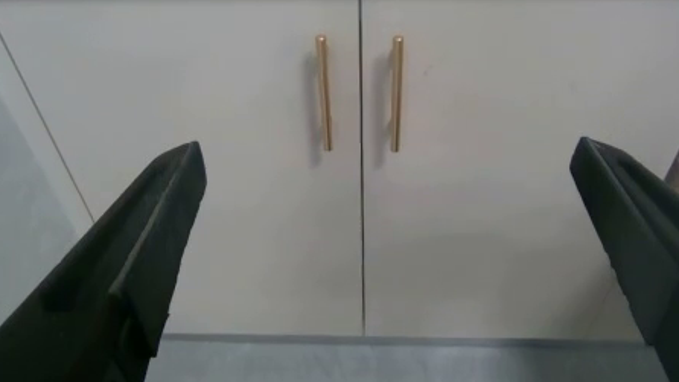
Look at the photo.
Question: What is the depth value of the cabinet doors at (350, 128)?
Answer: The cabinet doors at (350, 128) sits about 53.3 centimetres away.

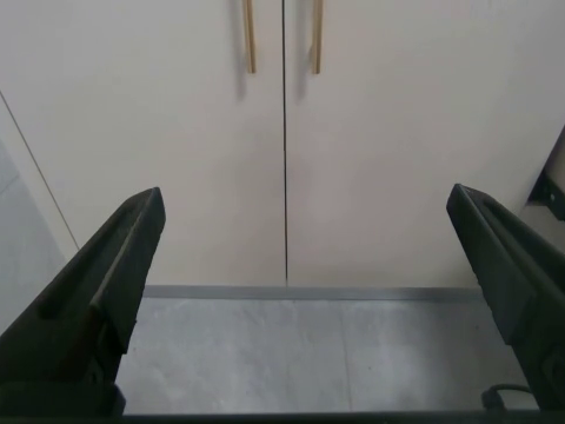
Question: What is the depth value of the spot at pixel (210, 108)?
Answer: The spot at pixel (210, 108) sits about 47.7 centimetres away.

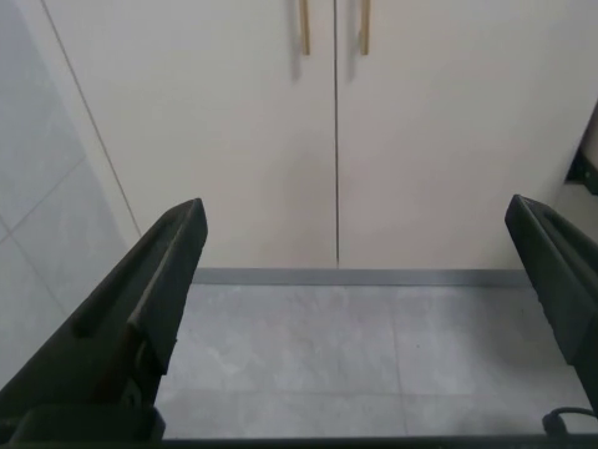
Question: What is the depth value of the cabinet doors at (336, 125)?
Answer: The cabinet doors at (336, 125) sits about 57.8 centimetres away.

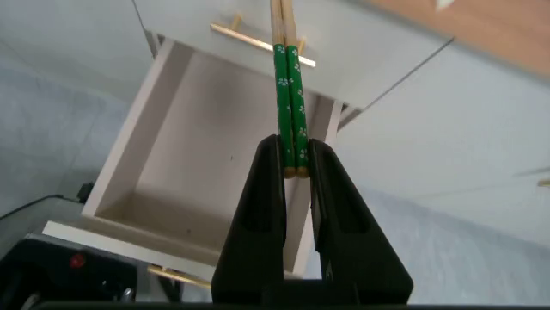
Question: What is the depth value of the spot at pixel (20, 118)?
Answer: The spot at pixel (20, 118) sits about 82.7 centimetres away.

